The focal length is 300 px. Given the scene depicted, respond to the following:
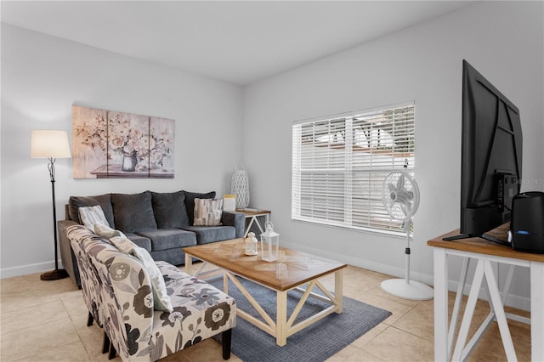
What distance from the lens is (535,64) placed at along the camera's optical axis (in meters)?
2.53

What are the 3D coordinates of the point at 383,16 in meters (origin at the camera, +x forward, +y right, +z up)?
(3.09, 1.16, 1.70)

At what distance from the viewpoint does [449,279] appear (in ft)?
9.81

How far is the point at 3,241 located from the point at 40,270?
498 millimetres

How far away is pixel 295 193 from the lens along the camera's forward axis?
4.64m

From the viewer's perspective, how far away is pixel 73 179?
12.2ft

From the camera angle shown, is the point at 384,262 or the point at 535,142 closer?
the point at 535,142

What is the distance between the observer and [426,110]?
3166mm

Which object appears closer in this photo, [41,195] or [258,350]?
[258,350]

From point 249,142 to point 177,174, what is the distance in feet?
4.66

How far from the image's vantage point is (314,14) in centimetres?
307

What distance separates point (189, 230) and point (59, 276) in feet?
4.81

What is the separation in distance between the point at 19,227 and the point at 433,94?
4.78m

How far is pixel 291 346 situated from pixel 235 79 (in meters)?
4.29

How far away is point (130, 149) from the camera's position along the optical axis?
163 inches

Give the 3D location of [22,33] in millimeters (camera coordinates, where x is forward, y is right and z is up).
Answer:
(3377, -2818, 1666)

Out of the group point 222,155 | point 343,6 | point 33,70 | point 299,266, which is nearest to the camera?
point 299,266

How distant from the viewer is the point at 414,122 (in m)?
3.27

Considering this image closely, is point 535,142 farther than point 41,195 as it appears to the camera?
No

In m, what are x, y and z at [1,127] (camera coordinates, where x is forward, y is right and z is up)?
(3.27, -2.96, 0.59)

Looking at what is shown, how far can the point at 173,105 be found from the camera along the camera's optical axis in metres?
4.61

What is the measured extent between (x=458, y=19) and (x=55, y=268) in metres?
5.02

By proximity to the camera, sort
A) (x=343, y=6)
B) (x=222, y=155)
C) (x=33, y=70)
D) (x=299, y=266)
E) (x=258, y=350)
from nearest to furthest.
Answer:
(x=258, y=350) < (x=299, y=266) < (x=343, y=6) < (x=33, y=70) < (x=222, y=155)
